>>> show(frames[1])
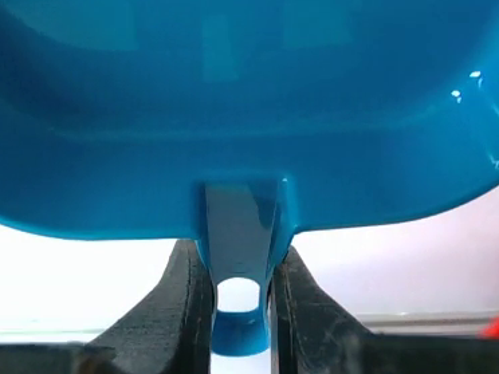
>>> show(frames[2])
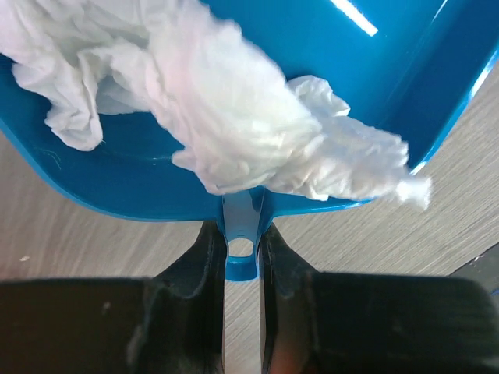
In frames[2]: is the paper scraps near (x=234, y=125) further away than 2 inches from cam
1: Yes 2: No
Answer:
1
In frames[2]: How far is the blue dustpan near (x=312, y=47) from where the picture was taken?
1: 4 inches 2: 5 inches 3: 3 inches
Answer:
1
